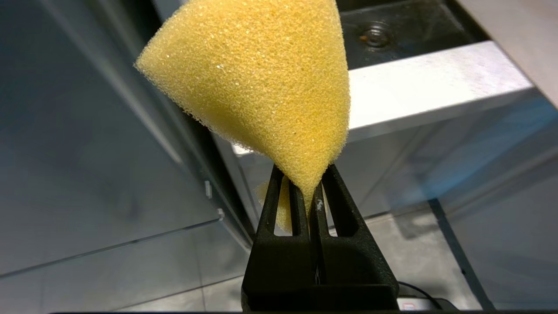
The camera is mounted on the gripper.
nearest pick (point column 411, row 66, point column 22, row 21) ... point column 22, row 21
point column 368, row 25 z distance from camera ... 32in
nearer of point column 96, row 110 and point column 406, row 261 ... point column 96, row 110
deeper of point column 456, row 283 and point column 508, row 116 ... point column 456, row 283
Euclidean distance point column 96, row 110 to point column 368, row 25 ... 31in
